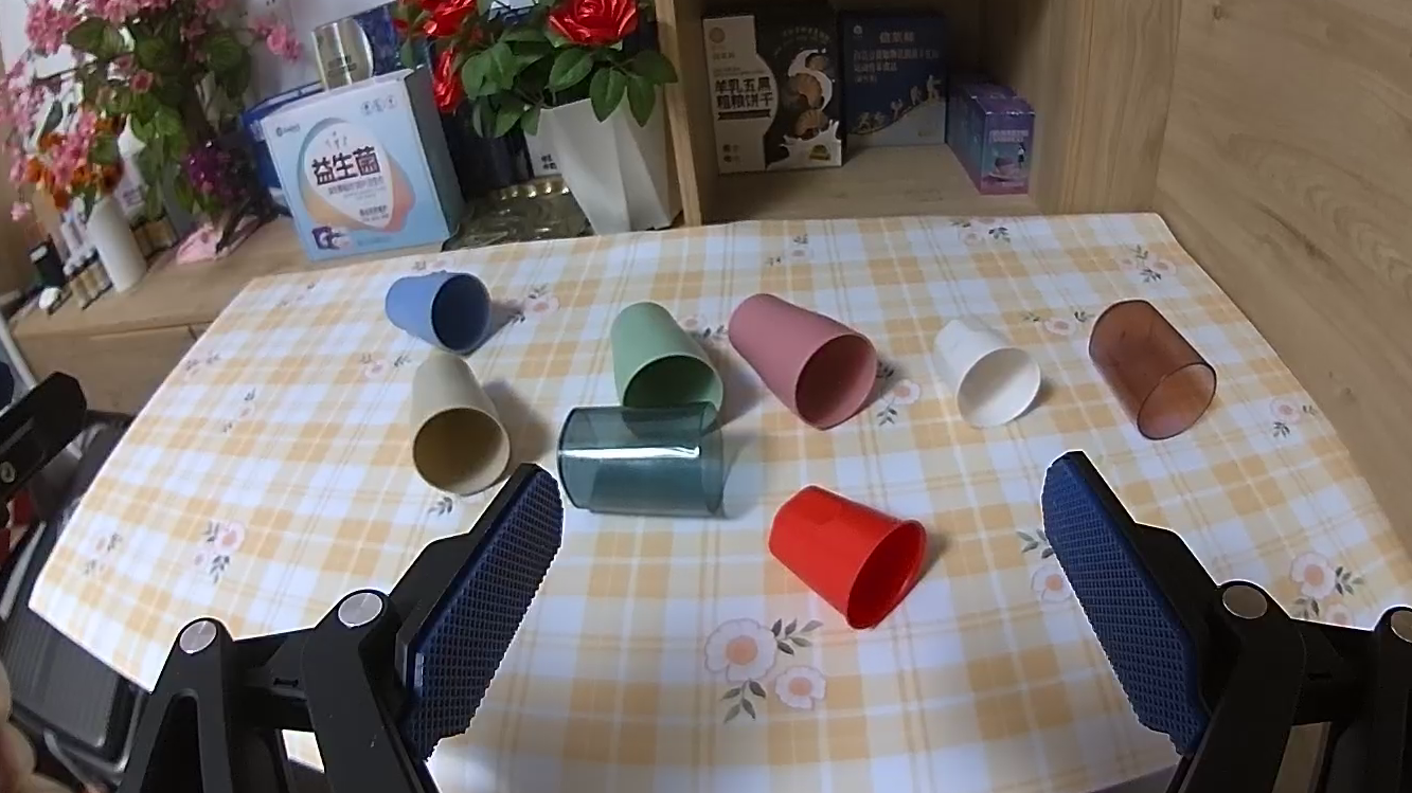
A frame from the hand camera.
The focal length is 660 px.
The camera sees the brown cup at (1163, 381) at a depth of 39.0 centimeters.
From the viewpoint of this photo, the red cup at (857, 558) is 29.8 centimeters away.
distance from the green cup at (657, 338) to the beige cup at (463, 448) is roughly 17.2 centimeters
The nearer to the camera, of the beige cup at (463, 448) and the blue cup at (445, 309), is the beige cup.
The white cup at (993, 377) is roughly 5.4 centimeters across.
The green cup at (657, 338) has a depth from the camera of 44.2 centimeters.
